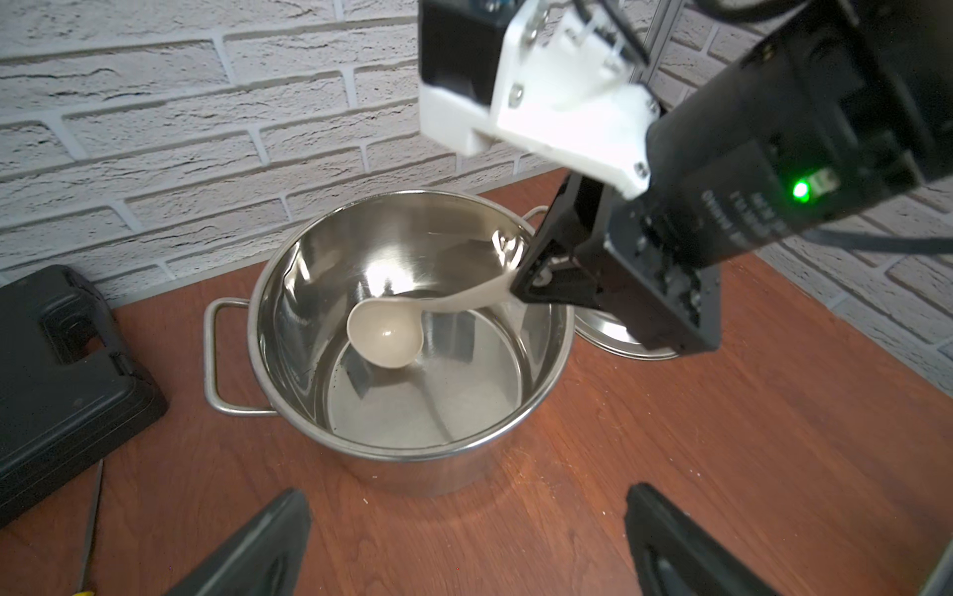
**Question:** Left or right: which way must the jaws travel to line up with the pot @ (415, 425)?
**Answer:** Left.

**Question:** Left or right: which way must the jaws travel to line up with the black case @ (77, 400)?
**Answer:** Left.

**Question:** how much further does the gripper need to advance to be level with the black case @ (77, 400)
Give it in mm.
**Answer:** 180 millimetres forward.

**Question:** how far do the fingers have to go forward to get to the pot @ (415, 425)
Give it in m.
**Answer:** The pot @ (415, 425) is 0.214 metres ahead.

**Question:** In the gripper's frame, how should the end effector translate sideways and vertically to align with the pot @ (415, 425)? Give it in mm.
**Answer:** Shift 61 millimetres left and 191 millimetres down.

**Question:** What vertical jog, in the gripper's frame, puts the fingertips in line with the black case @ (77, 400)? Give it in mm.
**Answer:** Shift 127 millimetres down.

